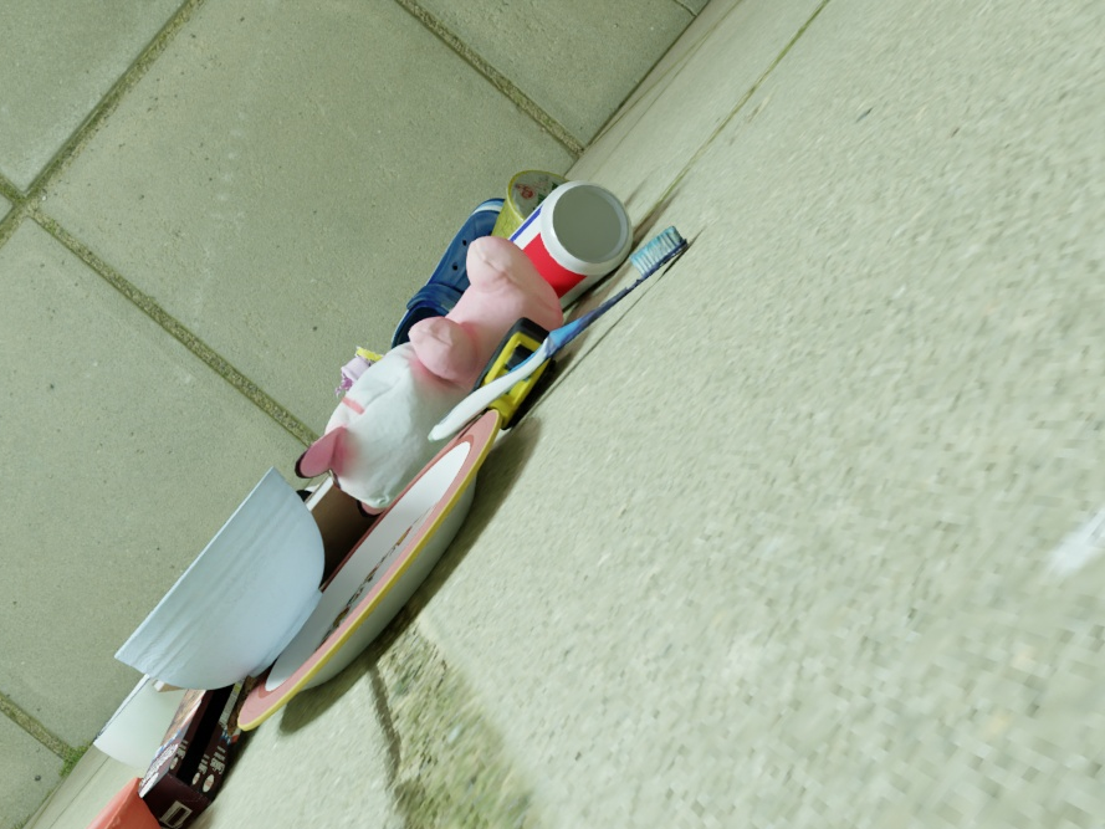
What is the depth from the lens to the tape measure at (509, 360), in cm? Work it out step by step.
Edge pixels: (546, 331), (489, 410)
Actual size across the line of sight ~ 6.1 cm
Size in pixels = sqrt((546 - 489)**2 + (410 - 331)**2) = 97 px
Focal length ~ 1140 px
Depth = focal length * actual size / size in pixels = 1140 * 6.1 / 97 = 71.7 cm
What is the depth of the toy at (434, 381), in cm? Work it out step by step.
Edge pixels: (534, 265), (340, 489)
Actual size across the line of sight ~ 20.7 cm
Size in pixels = sqrt((534 - 340)**2 + (489 - 265)**2) = 296 px
Depth = focal length * actual size / size in pixels = 1140 * 20.7 / 296 = 79.7 cm
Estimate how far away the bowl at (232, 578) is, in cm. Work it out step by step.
Edge pixels: (299, 496), (149, 678)
Actual size across the line of sight ~ 14.4 cm
Size in pixels = sqrt((299 - 149)**2 + (678 - 496)**2) = 236 px
Depth = focal length * actual size / size in pixels = 1140 * 14.4 / 236 = 69.6 cm
